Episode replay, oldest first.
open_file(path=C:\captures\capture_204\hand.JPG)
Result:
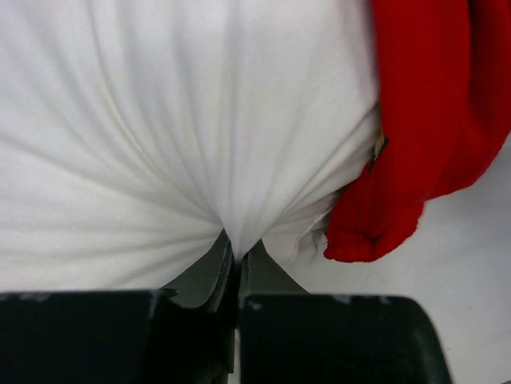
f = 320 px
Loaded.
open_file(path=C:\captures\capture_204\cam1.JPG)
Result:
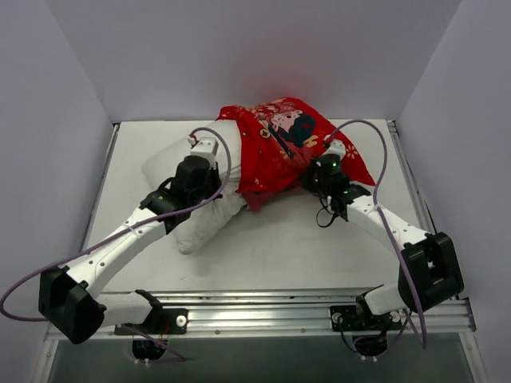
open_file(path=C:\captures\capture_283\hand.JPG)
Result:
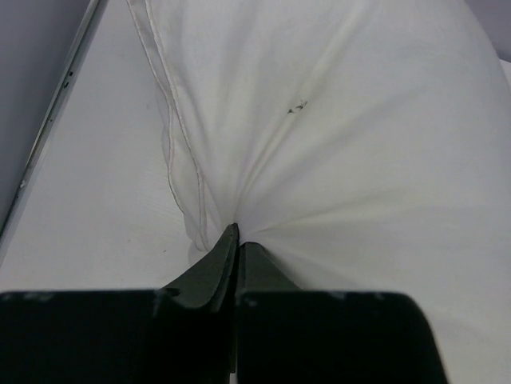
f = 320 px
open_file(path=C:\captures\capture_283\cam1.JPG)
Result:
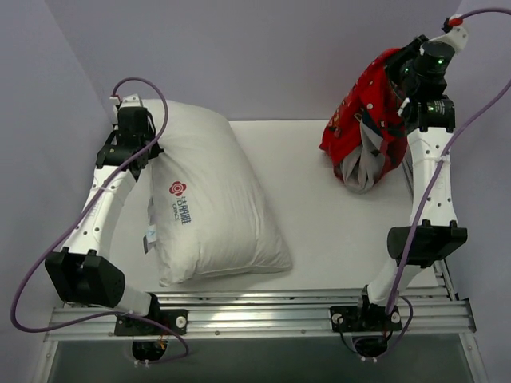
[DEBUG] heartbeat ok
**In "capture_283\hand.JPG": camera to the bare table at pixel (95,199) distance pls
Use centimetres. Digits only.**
39.3

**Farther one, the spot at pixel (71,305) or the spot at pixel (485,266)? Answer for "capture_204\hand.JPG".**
spot at pixel (485,266)

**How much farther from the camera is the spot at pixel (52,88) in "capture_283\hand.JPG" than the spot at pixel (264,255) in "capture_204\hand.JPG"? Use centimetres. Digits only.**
31.7

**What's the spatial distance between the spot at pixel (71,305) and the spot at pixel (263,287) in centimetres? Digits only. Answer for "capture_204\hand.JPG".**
5.2

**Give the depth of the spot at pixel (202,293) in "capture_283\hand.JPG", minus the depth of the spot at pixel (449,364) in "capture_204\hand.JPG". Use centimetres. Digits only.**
-29.8

